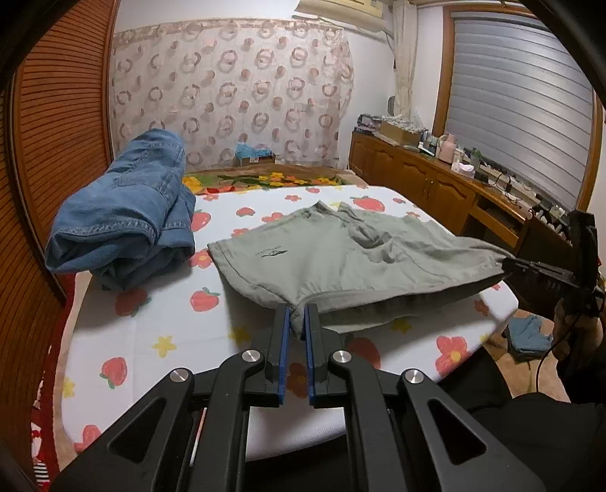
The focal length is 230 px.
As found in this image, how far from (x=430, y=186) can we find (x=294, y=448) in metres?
1.682

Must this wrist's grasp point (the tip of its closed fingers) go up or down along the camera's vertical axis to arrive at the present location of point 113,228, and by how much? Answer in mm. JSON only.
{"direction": "up", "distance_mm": 63}

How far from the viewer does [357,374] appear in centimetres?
6.6

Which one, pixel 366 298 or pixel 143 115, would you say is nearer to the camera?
pixel 366 298

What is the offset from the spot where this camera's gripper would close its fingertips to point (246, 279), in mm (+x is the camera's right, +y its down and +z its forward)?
(-56, -9, 126)

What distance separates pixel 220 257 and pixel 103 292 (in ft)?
0.562

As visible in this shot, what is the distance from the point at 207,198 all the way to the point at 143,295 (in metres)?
0.272

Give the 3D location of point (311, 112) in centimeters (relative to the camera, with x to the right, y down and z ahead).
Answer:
(13.3, -132.8, 186.3)

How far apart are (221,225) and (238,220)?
0.106 feet

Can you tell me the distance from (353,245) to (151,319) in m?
0.281

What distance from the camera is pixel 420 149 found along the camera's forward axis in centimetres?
157.6

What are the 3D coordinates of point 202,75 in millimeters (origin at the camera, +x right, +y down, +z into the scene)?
(-782, -1493, 1379)

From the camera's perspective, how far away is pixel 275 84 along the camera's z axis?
1634mm

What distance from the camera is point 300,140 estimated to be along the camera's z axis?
201.1 cm

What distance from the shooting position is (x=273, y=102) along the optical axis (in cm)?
173.7

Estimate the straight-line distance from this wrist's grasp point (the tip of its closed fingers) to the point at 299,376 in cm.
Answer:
8.9

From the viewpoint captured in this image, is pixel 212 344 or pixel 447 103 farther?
pixel 447 103

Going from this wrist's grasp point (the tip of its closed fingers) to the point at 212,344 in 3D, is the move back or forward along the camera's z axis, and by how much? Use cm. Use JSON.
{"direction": "forward", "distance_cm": 7.2}

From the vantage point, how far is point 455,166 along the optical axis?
3.892ft

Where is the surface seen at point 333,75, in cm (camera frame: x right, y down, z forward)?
(33.4, -168.2, 167.6)

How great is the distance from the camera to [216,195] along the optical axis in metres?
0.459

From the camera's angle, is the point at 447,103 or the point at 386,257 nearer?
the point at 386,257

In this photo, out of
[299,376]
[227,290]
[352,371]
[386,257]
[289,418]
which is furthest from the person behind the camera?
[386,257]

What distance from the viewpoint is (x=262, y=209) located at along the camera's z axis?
0.425m

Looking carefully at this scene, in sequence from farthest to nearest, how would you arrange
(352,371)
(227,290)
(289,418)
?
(227,290)
(289,418)
(352,371)

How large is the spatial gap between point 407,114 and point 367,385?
2.400 metres

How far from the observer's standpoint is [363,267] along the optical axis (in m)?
0.287
